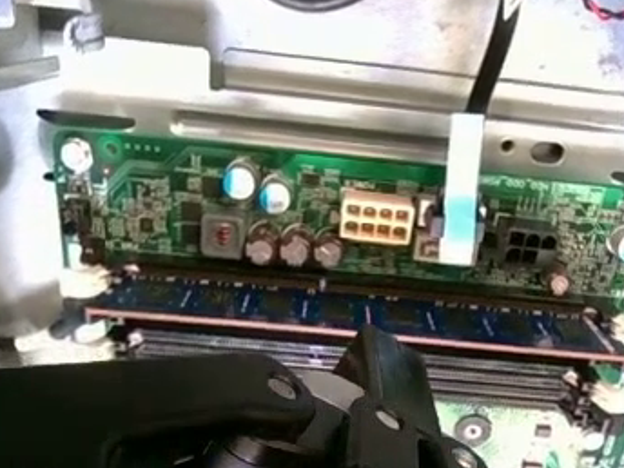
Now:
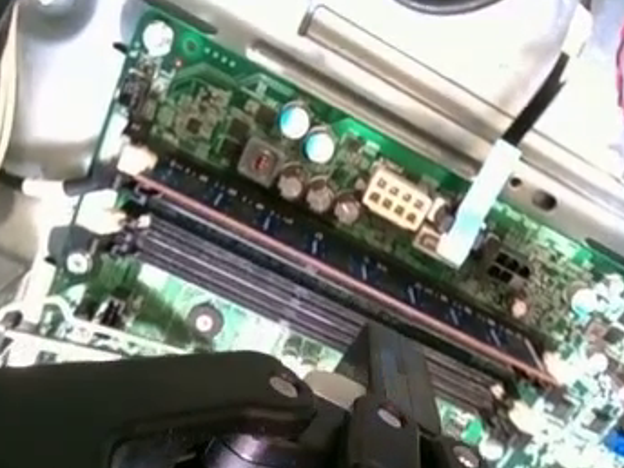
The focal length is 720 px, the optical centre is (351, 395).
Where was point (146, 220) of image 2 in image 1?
[136, 337]
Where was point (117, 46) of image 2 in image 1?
[47, 177]
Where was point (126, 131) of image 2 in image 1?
[83, 258]
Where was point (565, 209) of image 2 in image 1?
[575, 152]
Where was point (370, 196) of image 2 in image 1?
[347, 227]
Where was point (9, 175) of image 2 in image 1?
[1, 338]
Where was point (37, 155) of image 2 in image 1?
[20, 309]
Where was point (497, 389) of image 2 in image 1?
[571, 375]
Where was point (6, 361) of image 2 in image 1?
out of view
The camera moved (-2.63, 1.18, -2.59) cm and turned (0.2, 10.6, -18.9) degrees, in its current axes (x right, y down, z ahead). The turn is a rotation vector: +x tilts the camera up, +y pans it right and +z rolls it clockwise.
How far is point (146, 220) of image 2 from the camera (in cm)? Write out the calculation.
Match in image 1: (136, 337)
Lens distortion: small
Corrected for the turn = (136, 337) rotated by (-0.2, -10.6, 18.9) degrees = (17, 241)
Disparity in x = 17 - 146 = -129 px
Pixels from centre = 17 - 351 = -334 px
Depth = (focal length · move right - pixels from centre · move ahead) / disparity = (720 · (-2.63) - (-334) · (-2.59)) / (-129) = (-1893.6 - 865.06) / (-129) = -2758.66 / (-129) = 21.4 cm
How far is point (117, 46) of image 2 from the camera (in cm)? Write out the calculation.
Match in image 1: (47, 177)
Lens distortion: small
Corrected for the turn = (47, 177) rotated by (-0.2, -10.6, 18.9) degrees = (-23, 42)
Disparity in x = -23 - 117 = -140 px
Pixels from centre = -23 - 351 = -374 px
Depth = (focal length · move right - pixels from centre · move ahead) / disparity = (720 · (-2.63) - (-374) · (-2.59)) / (-140) = (-1893.6 - 968.66) / (-140) = -2862.26 / (-140) = 20.4 cm
